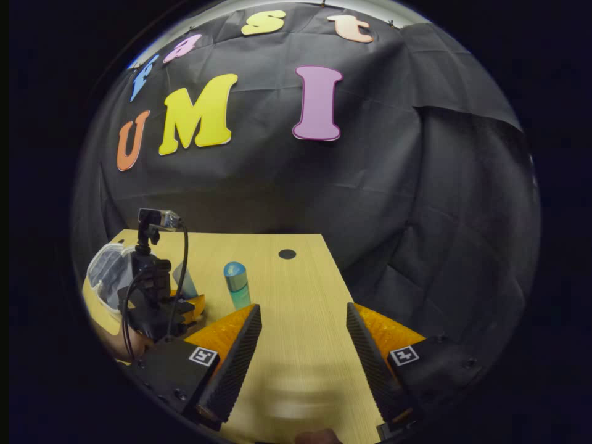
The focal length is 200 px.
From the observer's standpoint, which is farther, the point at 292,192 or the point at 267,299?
the point at 292,192

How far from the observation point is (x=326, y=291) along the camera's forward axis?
504mm

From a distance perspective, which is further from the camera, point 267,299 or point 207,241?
point 207,241

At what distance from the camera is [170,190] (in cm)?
71.3

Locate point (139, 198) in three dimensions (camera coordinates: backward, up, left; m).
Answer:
(-0.700, 0.139, 0.696)

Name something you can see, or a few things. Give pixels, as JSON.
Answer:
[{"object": "suitcase", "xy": [108, 271]}, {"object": "tube", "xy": [185, 280]}, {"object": "bottle", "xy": [237, 285]}]

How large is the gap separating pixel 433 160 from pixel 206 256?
0.94m

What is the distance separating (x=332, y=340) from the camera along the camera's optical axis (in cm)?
34.5

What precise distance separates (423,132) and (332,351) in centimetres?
91.9

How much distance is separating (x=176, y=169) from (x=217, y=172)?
0.18 meters

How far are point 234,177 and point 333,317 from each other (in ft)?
2.03

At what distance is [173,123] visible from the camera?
599 mm

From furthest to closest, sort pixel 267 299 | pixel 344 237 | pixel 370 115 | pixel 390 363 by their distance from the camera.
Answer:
1. pixel 344 237
2. pixel 370 115
3. pixel 267 299
4. pixel 390 363

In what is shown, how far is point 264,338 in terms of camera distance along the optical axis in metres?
0.35

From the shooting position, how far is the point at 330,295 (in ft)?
1.60

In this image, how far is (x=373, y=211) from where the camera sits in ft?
2.63

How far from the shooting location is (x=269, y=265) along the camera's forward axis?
607 mm

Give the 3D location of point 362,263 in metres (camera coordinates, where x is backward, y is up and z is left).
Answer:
(-0.900, -0.213, -0.313)
